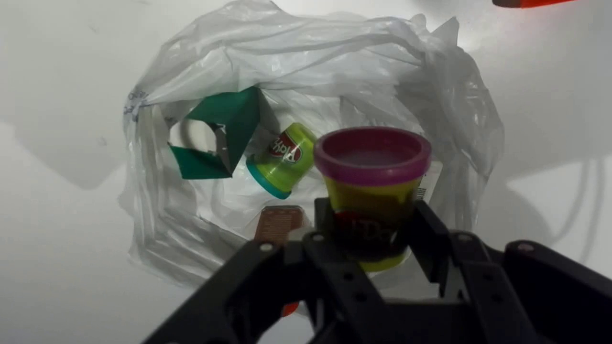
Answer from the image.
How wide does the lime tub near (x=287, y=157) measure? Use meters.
I'd put it at 0.040 m.
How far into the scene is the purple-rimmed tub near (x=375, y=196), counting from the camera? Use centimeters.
Approximately 13.3 cm.
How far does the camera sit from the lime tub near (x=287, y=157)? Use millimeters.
Its depth is about 296 mm.
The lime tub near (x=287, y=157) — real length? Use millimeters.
Roughly 64 mm.
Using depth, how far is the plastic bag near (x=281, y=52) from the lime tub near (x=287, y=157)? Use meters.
Close to 0.085 m.
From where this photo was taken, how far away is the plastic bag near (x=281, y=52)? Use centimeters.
Maybe 25.4 cm.
